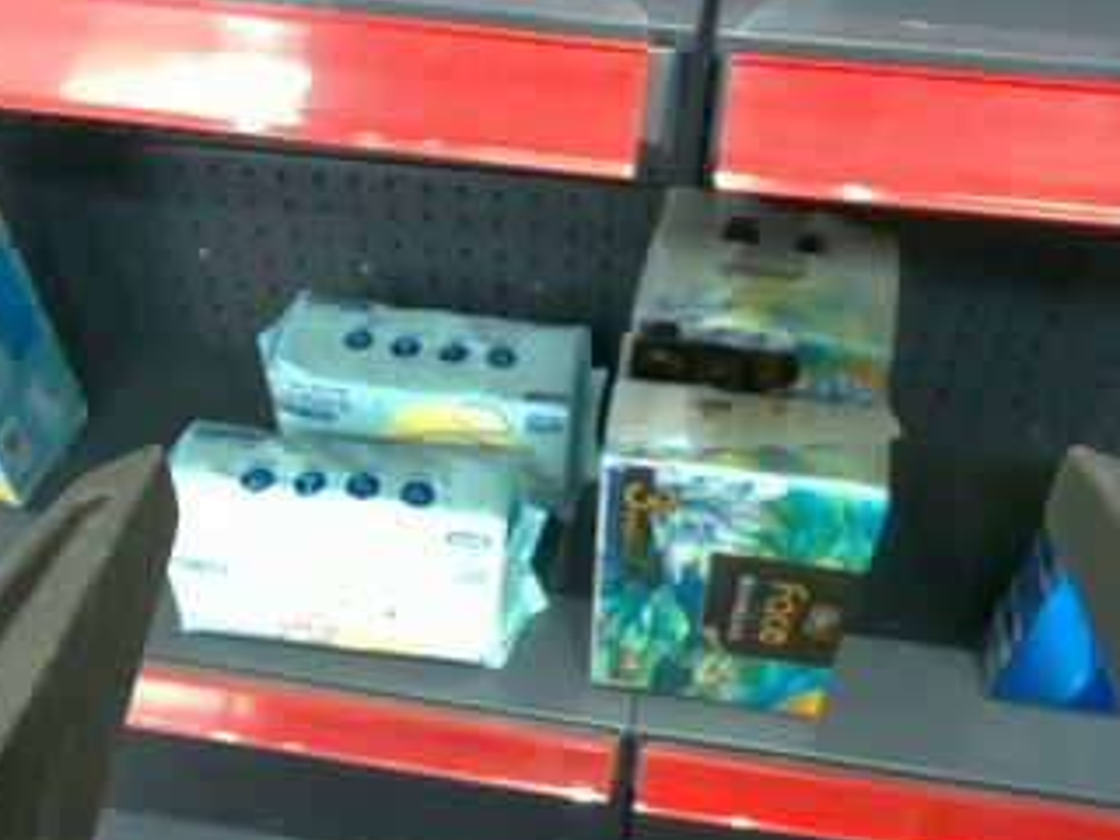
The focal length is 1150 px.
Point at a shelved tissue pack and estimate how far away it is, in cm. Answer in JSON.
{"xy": [351, 547], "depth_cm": 61.6}
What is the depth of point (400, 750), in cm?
64.8
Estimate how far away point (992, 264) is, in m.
0.701
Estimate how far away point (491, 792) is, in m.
1.010
